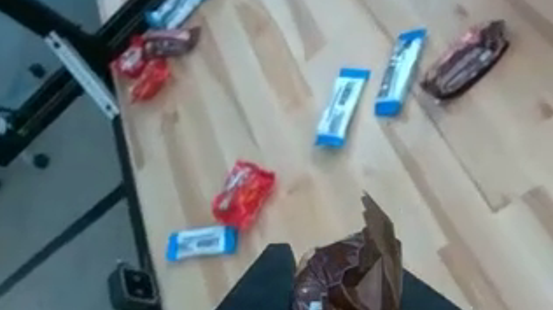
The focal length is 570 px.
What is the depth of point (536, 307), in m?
0.426
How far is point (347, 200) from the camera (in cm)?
55.9
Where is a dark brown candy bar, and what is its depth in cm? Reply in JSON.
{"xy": [471, 56], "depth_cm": 51.1}
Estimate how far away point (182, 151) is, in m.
0.732
